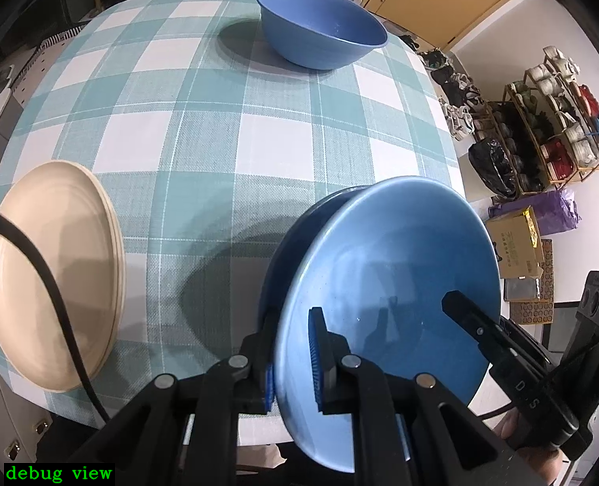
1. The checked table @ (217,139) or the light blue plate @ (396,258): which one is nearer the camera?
The light blue plate.
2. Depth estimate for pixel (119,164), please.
Around 17.5 cm.
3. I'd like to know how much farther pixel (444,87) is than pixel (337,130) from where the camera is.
Around 90.8 cm.
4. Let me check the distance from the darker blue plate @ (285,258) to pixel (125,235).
Around 14.8 cm.
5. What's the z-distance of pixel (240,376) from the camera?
Around 6.9 cm.
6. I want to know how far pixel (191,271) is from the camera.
Around 18.5 cm.
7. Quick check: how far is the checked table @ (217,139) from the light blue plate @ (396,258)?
Around 19.0 cm.
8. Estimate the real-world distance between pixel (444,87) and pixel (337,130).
Around 158.3 cm.
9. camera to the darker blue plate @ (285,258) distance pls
Around 13.2 cm.
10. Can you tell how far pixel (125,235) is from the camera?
Around 17.1 cm.
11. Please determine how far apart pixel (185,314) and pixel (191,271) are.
Around 3.7 cm.
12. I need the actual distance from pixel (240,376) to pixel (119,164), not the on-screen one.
Around 21.9 cm.
